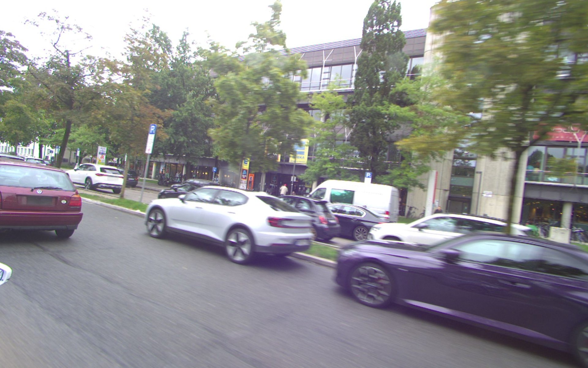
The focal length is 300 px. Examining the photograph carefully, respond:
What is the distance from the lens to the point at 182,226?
713cm

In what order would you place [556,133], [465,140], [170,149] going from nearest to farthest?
[556,133]
[465,140]
[170,149]

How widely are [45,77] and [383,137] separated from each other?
2275 centimetres

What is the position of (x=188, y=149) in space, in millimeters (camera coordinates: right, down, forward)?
(-10557, -4008, 29747)

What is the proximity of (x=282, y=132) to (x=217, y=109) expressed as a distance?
2.29 meters

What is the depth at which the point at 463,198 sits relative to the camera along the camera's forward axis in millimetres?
28111

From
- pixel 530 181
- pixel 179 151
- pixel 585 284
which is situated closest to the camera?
pixel 585 284

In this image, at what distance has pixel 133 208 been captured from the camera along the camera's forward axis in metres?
12.3

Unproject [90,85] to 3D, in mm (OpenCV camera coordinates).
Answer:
(-12673, -6347, 18720)

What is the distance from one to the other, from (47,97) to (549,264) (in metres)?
23.9

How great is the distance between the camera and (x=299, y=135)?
956 cm

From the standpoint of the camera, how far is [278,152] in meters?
10.9

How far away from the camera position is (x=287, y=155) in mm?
9966

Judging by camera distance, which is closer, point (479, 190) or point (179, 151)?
point (479, 190)

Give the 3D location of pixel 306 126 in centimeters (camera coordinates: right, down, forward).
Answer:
(31, -183, 872)

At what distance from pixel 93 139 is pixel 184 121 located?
24.6 m

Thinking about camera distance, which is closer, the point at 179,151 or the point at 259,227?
the point at 259,227

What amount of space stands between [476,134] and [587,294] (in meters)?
4.00

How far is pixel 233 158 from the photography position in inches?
417

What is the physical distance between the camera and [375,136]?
921 inches

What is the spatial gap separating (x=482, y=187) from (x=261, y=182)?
2537 centimetres

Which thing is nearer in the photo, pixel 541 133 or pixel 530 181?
pixel 541 133

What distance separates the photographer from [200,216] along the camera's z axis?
6804mm
